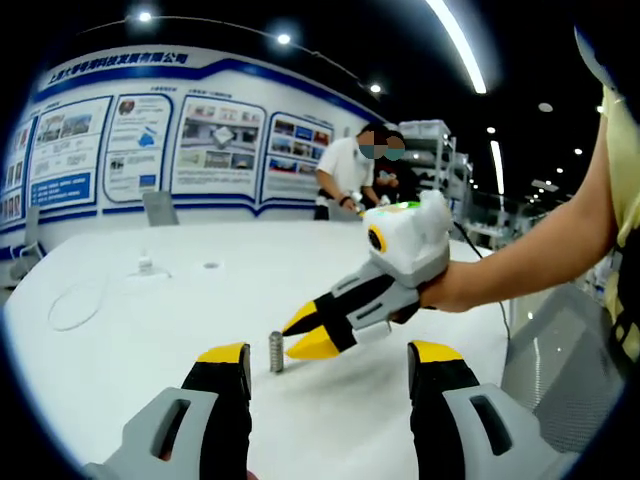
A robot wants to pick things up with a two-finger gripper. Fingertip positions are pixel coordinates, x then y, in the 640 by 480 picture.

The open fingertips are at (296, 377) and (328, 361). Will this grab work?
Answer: No

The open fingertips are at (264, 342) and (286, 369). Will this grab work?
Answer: Yes

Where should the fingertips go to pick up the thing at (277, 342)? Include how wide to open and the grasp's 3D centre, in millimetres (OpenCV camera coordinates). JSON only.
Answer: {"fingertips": [[264, 357], [288, 352]], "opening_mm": 28, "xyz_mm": [-53, 119, 204]}

